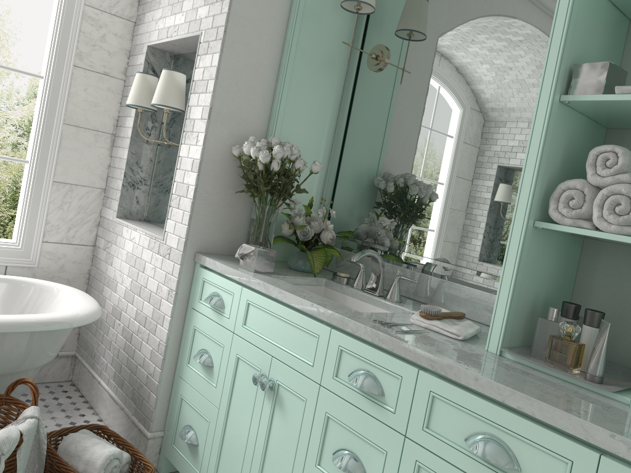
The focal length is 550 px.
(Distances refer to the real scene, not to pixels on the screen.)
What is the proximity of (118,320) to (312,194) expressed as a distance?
137cm

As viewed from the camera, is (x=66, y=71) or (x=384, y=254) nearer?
(x=384, y=254)

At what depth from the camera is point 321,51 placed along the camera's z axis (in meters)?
3.01

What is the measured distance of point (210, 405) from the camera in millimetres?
2491

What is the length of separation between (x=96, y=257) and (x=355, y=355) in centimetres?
235

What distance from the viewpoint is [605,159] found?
1661 mm

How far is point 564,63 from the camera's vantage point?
176cm

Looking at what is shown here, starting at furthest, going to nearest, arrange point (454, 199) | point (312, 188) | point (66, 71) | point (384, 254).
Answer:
point (66, 71) → point (312, 188) → point (384, 254) → point (454, 199)

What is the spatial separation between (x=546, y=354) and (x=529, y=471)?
276 cm

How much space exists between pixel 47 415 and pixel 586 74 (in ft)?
10.6

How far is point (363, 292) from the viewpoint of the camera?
8.28ft

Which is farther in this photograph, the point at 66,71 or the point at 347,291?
the point at 66,71

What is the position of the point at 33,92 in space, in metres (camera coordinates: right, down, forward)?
(-4.04, -1.73, 7.83)

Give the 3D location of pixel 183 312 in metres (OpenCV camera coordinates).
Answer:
(-0.67, 0.50, 2.77)

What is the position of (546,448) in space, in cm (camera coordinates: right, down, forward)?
(57, 58, 134)

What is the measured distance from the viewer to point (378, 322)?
1.90 metres

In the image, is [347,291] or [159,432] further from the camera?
[159,432]

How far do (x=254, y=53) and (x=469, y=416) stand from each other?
203 centimetres

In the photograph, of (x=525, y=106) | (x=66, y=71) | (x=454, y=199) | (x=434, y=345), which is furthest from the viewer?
(x=66, y=71)

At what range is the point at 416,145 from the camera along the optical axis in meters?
2.70

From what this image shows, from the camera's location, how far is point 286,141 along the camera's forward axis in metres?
2.70

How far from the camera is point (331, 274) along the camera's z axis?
2.89 metres

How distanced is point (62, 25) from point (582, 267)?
3132 mm
